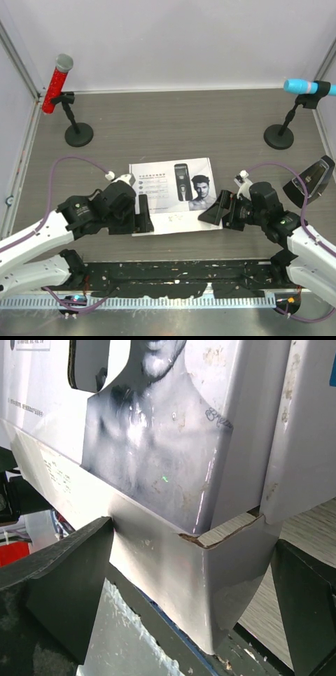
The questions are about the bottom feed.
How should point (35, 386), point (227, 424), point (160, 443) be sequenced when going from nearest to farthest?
1. point (227, 424)
2. point (160, 443)
3. point (35, 386)

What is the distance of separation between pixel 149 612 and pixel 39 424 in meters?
0.231

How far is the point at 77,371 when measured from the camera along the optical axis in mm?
154

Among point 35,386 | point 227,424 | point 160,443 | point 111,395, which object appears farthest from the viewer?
point 35,386

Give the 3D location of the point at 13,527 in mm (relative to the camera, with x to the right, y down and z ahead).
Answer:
(-399, 52, 823)

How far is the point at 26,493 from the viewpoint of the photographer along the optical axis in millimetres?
481

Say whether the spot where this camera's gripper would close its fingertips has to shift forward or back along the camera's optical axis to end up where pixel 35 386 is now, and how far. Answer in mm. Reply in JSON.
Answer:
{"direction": "forward", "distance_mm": 56}

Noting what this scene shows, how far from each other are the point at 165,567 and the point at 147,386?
0.068 metres

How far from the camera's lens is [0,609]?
2.67 inches

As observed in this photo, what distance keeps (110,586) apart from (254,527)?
1.153ft

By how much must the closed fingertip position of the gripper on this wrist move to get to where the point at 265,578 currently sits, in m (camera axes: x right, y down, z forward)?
(0.055, 0.031, 0.052)

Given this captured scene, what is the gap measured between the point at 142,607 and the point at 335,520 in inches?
10.25

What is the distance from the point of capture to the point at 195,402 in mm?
92

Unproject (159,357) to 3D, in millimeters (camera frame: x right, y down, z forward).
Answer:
(-3, -51, 104)

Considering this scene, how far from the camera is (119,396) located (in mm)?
124

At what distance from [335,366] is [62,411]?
13.8 cm

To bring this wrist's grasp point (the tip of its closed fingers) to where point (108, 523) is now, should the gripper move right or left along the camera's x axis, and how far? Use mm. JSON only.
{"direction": "left", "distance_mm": 38}

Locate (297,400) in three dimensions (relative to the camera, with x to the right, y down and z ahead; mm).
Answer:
(42, -35, 94)

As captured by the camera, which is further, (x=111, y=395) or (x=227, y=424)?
(x=111, y=395)

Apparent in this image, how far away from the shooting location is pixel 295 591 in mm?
107

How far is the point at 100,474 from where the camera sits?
0.142 metres

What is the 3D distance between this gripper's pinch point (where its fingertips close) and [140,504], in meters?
0.041

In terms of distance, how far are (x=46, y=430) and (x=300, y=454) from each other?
0.155 metres

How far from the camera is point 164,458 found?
0.345ft

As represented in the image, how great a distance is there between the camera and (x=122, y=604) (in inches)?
15.96

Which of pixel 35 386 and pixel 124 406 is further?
pixel 35 386
